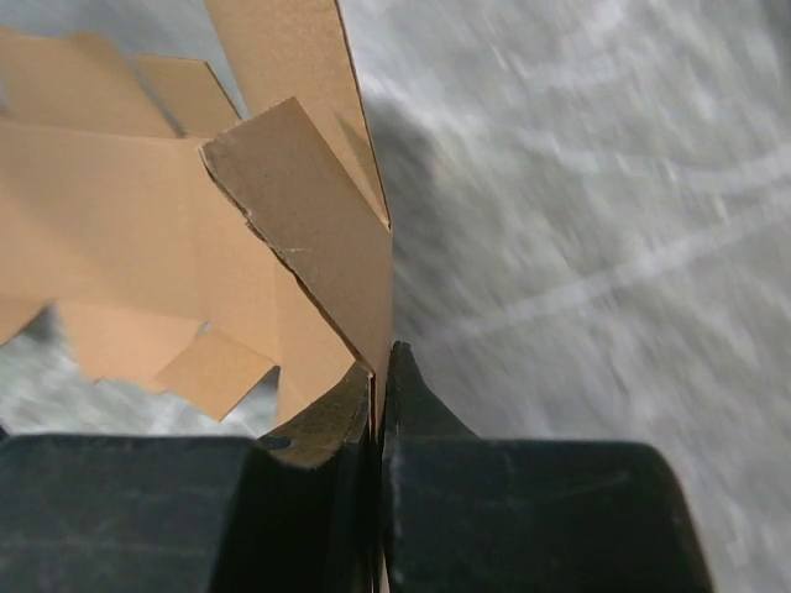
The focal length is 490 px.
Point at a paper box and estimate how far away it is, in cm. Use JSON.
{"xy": [204, 247], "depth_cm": 24.5}
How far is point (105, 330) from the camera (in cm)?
28.2
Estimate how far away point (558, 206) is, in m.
0.247
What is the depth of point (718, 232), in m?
0.238
